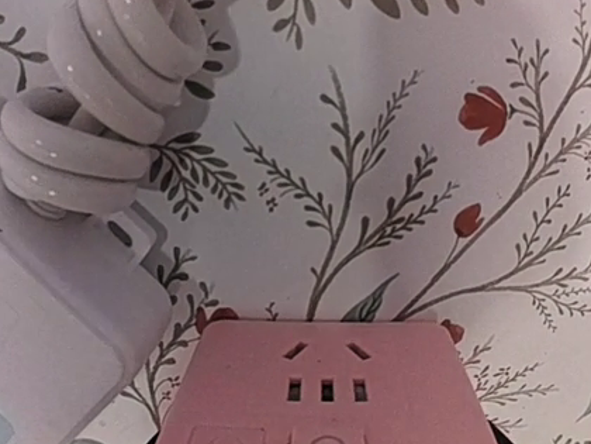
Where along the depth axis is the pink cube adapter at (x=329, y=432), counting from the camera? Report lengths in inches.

3.0 in

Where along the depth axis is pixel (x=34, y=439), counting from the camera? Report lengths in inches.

3.8 in

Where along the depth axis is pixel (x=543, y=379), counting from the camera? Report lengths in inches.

4.7 in

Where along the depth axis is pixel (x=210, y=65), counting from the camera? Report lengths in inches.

3.9 in

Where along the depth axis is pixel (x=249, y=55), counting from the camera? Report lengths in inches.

3.9 in

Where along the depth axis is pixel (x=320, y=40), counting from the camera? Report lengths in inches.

3.8 in

